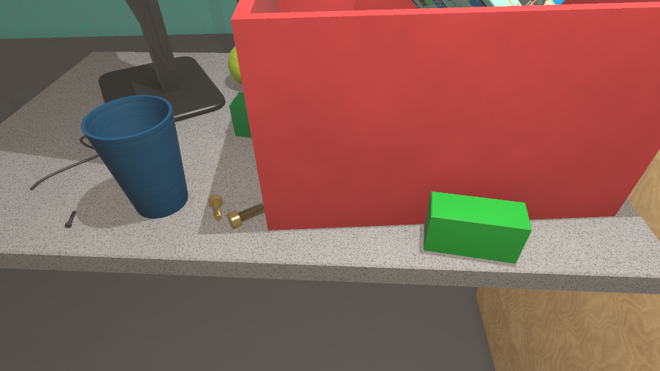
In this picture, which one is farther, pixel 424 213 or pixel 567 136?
pixel 424 213

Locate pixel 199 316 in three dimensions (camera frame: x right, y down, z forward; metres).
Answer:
(-0.417, 0.420, 1.246)

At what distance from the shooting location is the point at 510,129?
13.65 inches

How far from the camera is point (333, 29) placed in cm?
28.3

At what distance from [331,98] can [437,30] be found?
9.4cm

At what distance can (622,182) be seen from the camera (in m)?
0.395

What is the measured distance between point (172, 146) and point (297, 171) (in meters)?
0.135

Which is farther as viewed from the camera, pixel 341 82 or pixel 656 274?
pixel 656 274

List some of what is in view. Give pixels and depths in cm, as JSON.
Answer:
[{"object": "bolt", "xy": [216, 205], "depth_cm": 43.4}, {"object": "block", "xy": [476, 227], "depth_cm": 36.0}, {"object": "cup", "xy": [141, 154], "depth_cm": 37.0}]

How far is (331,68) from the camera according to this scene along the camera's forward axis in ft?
0.991

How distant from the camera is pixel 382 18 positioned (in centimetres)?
27.9

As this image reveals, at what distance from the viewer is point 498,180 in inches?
15.22

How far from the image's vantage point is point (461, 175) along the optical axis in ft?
1.247

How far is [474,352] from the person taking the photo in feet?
3.756

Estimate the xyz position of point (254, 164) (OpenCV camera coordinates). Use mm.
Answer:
(-98, -27, 507)

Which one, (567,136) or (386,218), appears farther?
(386,218)

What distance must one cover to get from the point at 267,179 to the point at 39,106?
0.499 m

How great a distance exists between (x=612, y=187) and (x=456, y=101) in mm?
210
